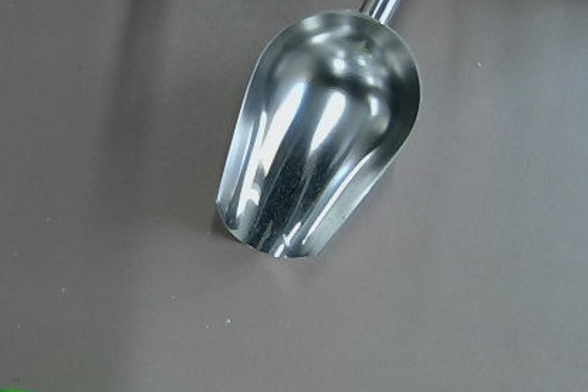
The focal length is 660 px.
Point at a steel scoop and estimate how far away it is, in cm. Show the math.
Position in the image: (330, 108)
Opposite edges: (287, 28), (419, 94)
Size in pixels = √((419 - 287)² + (94 - 28)²) = 148 px
Actual size ≈ 8.5 cm
Distance from the camera = focal length · actual size / size in pixels = 660 · 8.5 / 148 = 37.9 cm
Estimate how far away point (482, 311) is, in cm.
40.0
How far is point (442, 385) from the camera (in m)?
0.395
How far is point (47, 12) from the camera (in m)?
0.414
